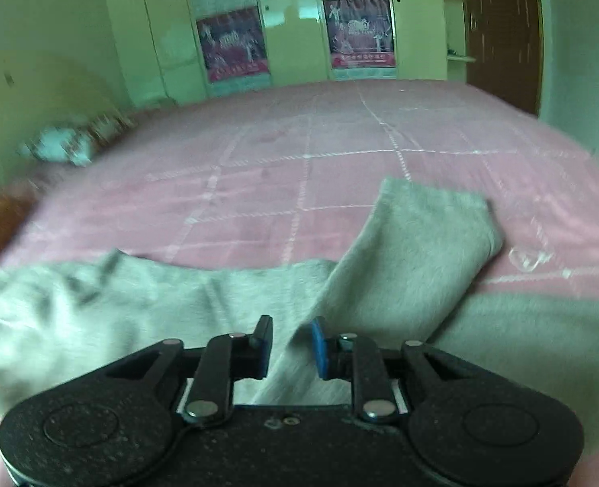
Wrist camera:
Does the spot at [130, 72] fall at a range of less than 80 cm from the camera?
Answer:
no
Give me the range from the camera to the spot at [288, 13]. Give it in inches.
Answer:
That's 54.7 in.
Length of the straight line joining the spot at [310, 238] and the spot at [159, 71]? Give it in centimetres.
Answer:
198.0 cm
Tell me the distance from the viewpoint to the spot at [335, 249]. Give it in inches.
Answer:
11.9 in.
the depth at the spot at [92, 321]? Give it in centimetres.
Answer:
Approximately 25.1 cm.
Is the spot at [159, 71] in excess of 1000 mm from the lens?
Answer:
yes
